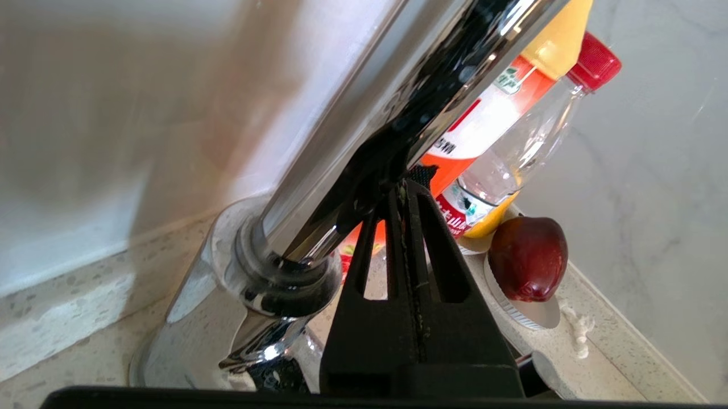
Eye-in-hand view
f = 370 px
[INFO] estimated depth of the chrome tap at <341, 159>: 8.5 centimeters
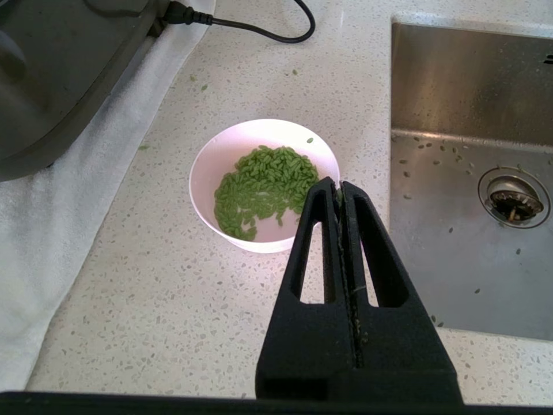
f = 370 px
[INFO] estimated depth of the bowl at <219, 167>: 33.1 centimeters
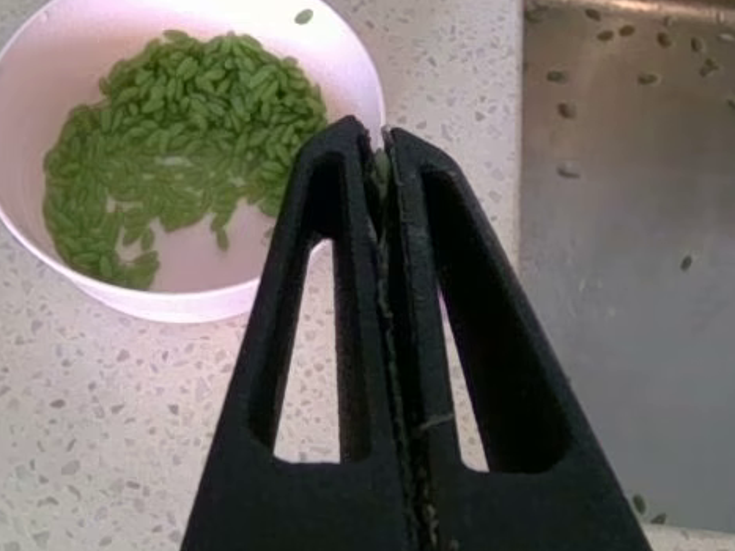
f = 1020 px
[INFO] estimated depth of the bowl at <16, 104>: 30.4 centimeters
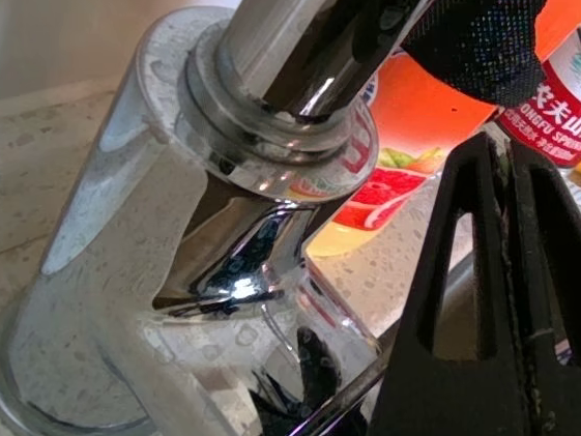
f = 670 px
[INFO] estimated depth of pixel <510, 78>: 17.4 centimeters
